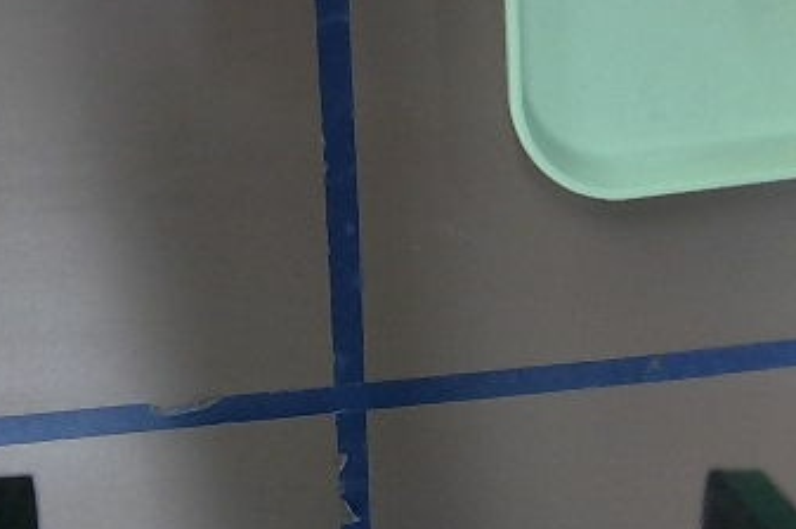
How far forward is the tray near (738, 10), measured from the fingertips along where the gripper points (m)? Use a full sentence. The forward distance from the fingertips along the gripper's axis to the tray near (738, 10) is 0.189 m.
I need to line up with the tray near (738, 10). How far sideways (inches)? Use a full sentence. The side-to-side move that centers the gripper on the tray near (738, 10) is 4.6 in right.
